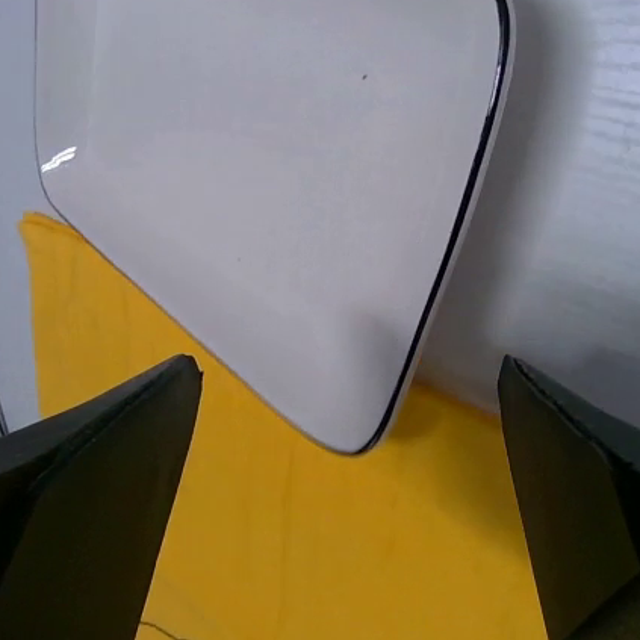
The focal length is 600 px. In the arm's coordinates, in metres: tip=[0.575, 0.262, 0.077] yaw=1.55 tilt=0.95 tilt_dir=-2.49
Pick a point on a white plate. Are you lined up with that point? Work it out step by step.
White plate: at (268, 109)
Going straight down, the gripper lands at: (415, 345)
Error right in the image ~ -0.088 m
Error up in the image ~ 0.073 m
Image right, in the arm's axes = (cos(yaw), sin(yaw)) = (cos(1.55), sin(1.55)) = (0.021, 1.000)
Image up, in the arm's axes = (-sin(yaw), cos(yaw)) = (-1.000, 0.021)
Move = error right * image right + error up * image up = -0.088 * (0.021, 1.000) + 0.073 * (-1.000, 0.021) = (-0.075, -0.086) m
Target = tip + move = (0.575, 0.262) + (-0.075, -0.086) = (0.500, 0.176) m
Length of the move = sqrt((-0.075)**2 + (-0.086)**2) = 0.114 m
Lined up (within 0.02 m)? 0.114 >= 0.02, so no
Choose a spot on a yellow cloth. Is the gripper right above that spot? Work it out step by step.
Yellow cloth: at (301, 549)
Going straight down, the gripper lands at: (415, 345)
Error right in the image ~ -0.081 m
Error up in the image ~ -0.116 m
Image right, in the arm's axes = (cos(yaw), sin(yaw)) = (cos(1.55), sin(1.55)) = (0.021, 1.000)
Image up, in the arm's axes = (-sin(yaw), cos(yaw)) = (-1.000, 0.021)
Move = error right * image right + error up * image up = -0.081 * (0.021, 1.000) + (-0.116) * (-1.000, 0.021) = (0.114, -0.083) m
Target = tip + move = (0.575, 0.262) + (0.114, -0.083) = (0.689, 0.179) m
Length of the move = sqrt(0.114**2 + (-0.083)**2) = 0.141 m
Lined up (within 0.02 m)? 0.141 >= 0.02, so no
